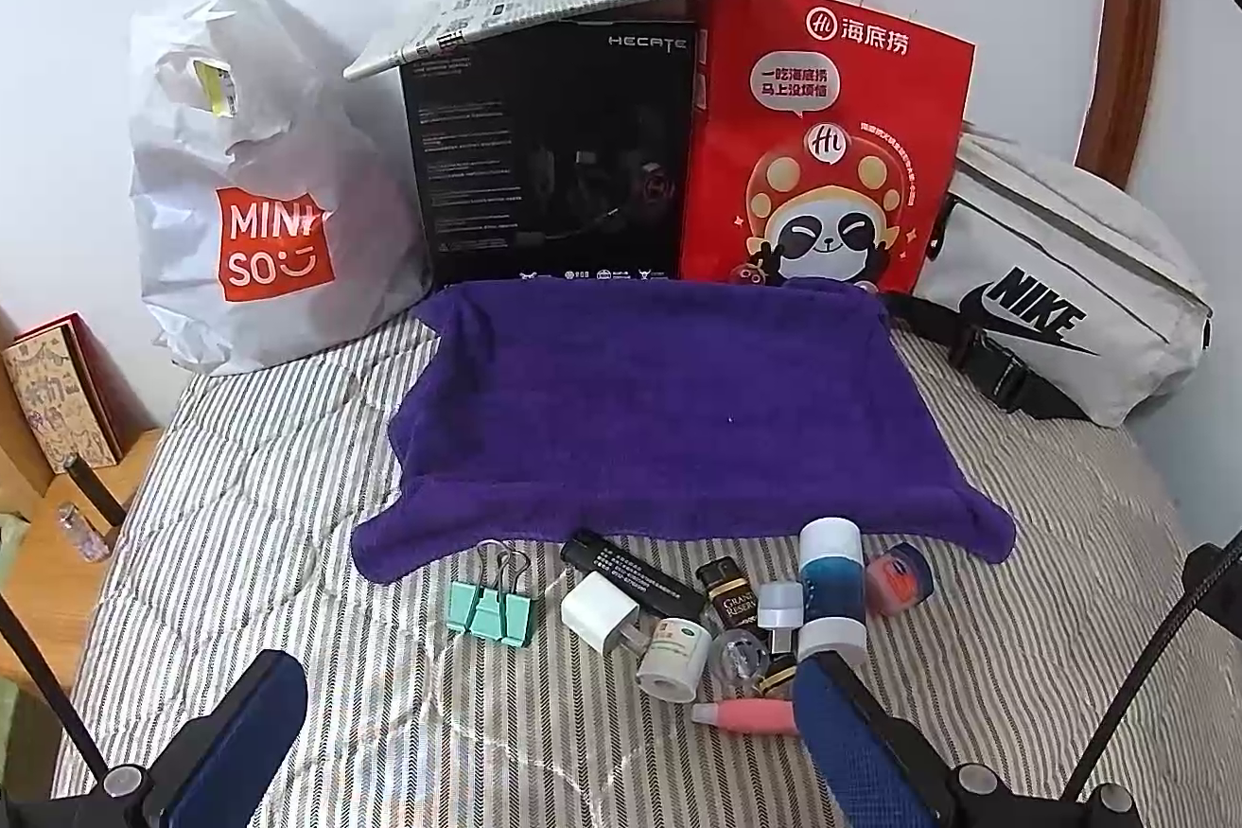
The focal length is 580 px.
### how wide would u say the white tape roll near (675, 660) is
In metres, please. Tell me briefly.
Somewhere near 0.028 meters.

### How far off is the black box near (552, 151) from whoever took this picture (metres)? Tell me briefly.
Maybe 0.378 meters.

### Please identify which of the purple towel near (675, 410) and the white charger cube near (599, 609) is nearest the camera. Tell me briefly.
The white charger cube is the nearer one.

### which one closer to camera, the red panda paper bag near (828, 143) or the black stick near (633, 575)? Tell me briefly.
The black stick is the nearer one.

